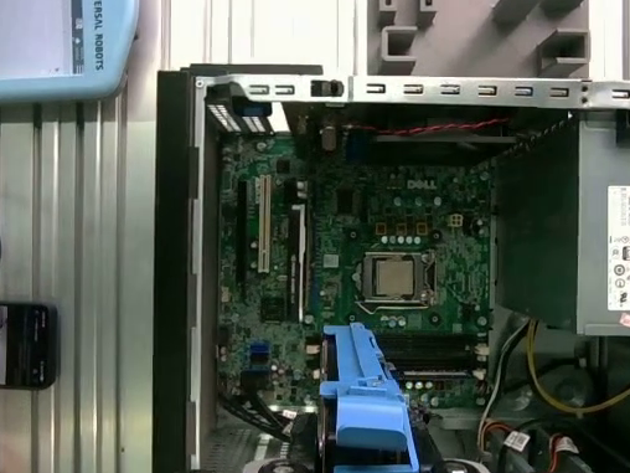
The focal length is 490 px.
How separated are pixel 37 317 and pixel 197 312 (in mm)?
243

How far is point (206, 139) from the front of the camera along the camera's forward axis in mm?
307

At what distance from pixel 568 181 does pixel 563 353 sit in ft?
0.68

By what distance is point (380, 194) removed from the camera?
0.44 m

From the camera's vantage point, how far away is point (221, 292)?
0.44 meters

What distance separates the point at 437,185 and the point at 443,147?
12.4cm

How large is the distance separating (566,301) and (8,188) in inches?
19.14

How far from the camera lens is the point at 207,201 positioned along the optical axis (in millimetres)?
342

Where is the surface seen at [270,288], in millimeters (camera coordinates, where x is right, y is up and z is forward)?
(-39, -47, 442)

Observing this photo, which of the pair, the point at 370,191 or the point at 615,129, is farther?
the point at 370,191

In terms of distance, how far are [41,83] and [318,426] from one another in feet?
1.38

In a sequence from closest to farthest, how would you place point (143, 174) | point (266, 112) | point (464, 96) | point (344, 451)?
point (344, 451) < point (464, 96) < point (266, 112) < point (143, 174)

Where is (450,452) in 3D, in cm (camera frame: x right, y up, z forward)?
(12.6, -20.0, 44.6)

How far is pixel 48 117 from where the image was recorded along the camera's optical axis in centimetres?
46.7

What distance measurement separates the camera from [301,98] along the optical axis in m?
0.29

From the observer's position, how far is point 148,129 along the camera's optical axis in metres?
0.46

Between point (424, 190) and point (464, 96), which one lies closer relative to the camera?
point (464, 96)

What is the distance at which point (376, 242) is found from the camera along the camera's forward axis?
440mm

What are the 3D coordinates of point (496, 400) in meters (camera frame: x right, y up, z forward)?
(0.163, -0.146, 0.431)

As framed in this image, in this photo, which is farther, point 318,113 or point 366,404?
point 318,113

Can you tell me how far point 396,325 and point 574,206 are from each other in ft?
0.63

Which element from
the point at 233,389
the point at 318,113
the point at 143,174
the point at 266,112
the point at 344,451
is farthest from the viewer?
the point at 143,174

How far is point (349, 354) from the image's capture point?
18.9 centimetres
